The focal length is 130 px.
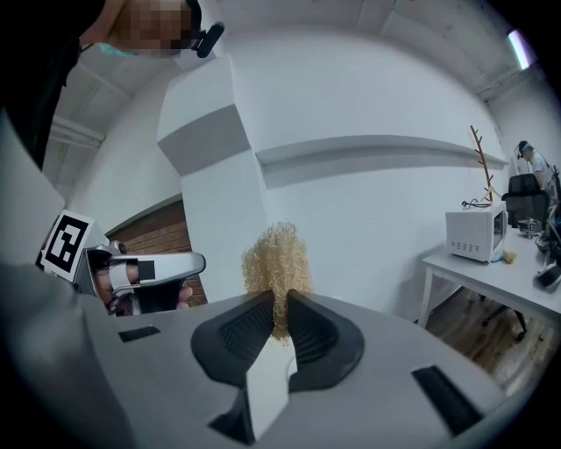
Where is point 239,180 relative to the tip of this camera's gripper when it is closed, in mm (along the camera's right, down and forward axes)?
(-168, -243, 422)

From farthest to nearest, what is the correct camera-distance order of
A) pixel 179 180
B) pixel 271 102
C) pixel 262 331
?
1. pixel 179 180
2. pixel 271 102
3. pixel 262 331

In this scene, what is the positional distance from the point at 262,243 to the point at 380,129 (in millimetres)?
822

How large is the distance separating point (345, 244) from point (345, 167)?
426mm

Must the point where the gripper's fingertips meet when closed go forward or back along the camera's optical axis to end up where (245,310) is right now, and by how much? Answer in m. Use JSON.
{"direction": "back", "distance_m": 0.038}

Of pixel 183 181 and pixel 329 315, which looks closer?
pixel 329 315

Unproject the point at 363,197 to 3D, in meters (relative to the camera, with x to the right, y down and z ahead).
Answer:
(0.454, -0.153, 0.657)

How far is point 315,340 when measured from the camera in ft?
0.209

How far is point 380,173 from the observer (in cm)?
64.2

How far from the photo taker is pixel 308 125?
51.8 cm

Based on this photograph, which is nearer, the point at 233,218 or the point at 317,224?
the point at 233,218

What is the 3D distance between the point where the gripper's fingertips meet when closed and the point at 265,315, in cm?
2.4

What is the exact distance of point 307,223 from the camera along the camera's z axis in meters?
0.683

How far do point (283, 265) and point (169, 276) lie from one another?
0.113 meters

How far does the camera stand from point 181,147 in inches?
17.62

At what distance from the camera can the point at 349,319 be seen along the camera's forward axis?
5.6 centimetres

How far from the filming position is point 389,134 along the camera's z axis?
1.605 feet

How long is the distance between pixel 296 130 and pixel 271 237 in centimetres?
60.7

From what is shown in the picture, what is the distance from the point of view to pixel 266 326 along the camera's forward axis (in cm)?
9.1

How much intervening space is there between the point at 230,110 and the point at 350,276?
974 mm

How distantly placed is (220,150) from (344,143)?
0.603 meters

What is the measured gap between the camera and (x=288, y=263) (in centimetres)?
10.9

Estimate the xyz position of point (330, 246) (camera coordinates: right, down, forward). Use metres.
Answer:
(0.266, 0.116, 0.680)

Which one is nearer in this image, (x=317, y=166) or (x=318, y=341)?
(x=318, y=341)

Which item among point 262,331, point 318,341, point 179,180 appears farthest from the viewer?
point 179,180

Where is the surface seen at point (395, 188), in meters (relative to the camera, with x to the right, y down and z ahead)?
(0.692, -0.220, 0.639)

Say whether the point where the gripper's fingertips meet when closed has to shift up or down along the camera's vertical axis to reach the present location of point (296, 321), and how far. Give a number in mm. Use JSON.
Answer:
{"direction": "down", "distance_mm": 20}
